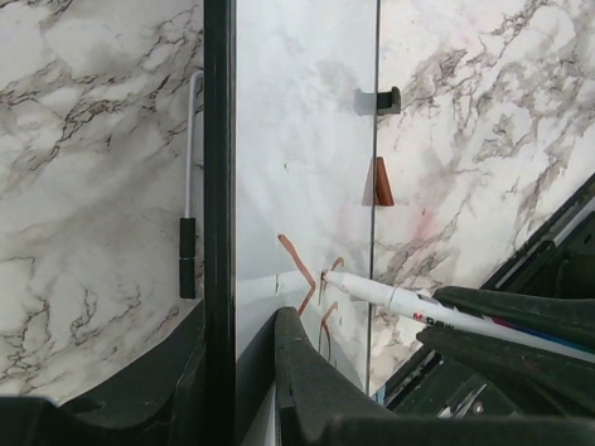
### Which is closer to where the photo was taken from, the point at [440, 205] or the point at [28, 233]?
point at [28, 233]

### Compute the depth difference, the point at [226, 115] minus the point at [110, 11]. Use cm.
-19.2

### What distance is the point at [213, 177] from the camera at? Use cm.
10.4

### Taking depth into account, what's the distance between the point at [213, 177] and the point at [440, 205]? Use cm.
38.8

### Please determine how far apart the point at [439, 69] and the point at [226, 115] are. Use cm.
39.3

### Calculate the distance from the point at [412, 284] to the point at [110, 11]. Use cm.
31.9

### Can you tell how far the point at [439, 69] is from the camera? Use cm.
45.4

